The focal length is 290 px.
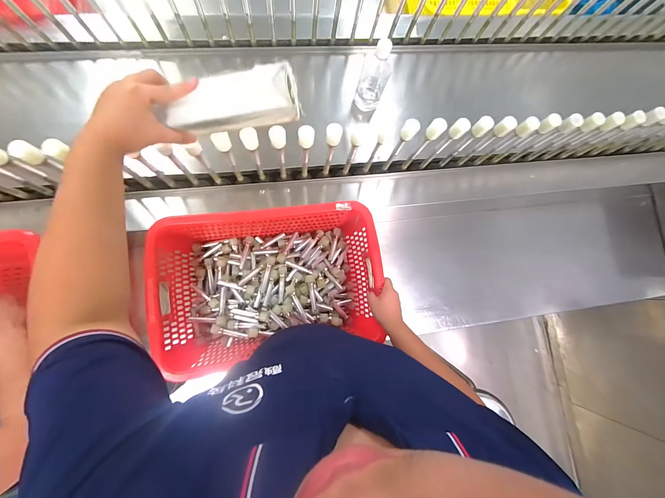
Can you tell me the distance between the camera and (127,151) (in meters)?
0.371

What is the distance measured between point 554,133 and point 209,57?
826 millimetres

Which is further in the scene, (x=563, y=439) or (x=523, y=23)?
(x=563, y=439)

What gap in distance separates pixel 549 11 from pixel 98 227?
3.380 ft

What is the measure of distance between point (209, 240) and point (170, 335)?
0.243m

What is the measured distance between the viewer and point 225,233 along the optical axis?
2.427ft

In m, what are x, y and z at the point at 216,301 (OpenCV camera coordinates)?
(-0.294, 0.132, 0.723)

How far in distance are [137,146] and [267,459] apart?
399mm

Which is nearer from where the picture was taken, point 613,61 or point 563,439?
point 613,61

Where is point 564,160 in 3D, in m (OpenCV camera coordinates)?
(0.568, -0.216, 0.698)

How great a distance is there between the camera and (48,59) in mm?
661

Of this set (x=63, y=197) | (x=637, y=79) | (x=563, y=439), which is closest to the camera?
(x=63, y=197)

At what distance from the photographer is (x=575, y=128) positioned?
0.577 m

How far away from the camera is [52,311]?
318 millimetres

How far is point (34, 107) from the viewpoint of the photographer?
74.2 centimetres

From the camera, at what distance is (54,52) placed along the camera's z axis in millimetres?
651

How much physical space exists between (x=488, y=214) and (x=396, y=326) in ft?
4.058

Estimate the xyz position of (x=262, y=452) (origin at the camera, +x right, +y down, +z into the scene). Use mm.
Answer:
(-52, 151, 212)

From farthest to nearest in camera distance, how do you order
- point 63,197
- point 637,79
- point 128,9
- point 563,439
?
point 563,439 > point 637,79 > point 128,9 > point 63,197

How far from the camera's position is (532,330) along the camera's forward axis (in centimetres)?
149.1

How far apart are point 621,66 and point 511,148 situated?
1.245 ft

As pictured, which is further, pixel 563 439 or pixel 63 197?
pixel 563 439

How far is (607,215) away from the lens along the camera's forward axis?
3.447 feet
